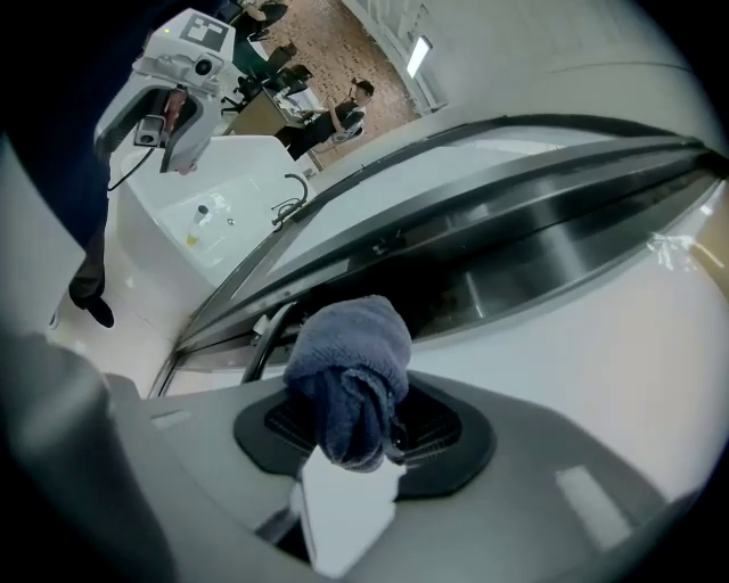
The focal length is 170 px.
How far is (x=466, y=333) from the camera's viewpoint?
0.121m

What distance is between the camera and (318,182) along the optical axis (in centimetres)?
220.8

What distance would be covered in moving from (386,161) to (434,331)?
1748 mm

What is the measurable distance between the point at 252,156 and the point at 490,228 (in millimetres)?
1813

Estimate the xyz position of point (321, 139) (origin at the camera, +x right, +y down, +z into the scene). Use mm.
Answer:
(-483, -1678, 1603)

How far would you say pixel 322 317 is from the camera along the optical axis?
0.298 ft

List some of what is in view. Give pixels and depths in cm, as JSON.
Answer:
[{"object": "bunched blue cloth", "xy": [349, 369], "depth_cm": 7.4}]

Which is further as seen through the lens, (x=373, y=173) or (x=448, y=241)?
(x=373, y=173)

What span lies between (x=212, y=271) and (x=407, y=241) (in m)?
0.763

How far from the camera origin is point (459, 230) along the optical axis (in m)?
0.148

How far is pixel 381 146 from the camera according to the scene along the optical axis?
1979mm

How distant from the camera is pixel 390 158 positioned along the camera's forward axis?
138.3 centimetres

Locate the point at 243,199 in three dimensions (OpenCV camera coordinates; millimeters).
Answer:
(-1034, -731, 1209)

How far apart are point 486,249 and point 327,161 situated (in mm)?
3387

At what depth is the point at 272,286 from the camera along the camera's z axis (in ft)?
0.898

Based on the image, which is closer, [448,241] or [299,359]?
[299,359]

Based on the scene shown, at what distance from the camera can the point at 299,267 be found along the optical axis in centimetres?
25.0
